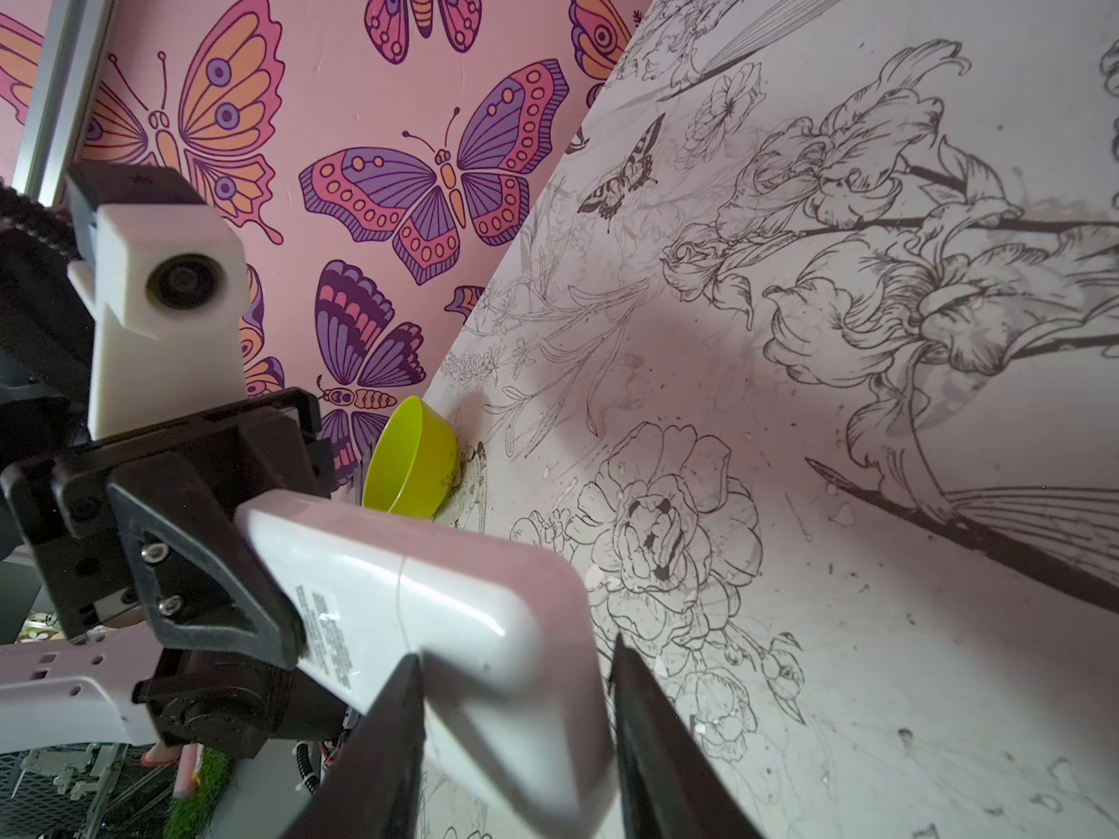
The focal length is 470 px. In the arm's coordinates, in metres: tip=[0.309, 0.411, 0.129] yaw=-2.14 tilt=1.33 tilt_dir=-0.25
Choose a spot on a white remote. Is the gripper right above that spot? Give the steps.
White remote: at (439, 603)
Going straight down, the gripper lands at: (511, 678)
Gap right in the picture ~ 0.005 m (as if seen from straight overhead; perspective puts the point's pixel left of the landing spot)
Gap up in the picture ~ 0.008 m
Picture right, in the arm's axes = (cos(yaw), sin(yaw)) = (cos(-2.14), sin(-2.14)) = (-0.539, -0.842)
Picture up, in the arm's axes = (-sin(yaw), cos(yaw)) = (0.842, -0.539)
Move = gap right * picture right + gap up * picture up = 0.005 * (-0.539, -0.842) + 0.008 * (0.842, -0.539) = (0.004, -0.009) m
New position = tip + move = (0.309, 0.411) + (0.004, -0.009) = (0.313, 0.402) m
Distance to move = sqrt(0.004**2 + (-0.009)**2) = 0.010 m
Lined up (within 0.02 m)? 0.010 < 0.02, so yes
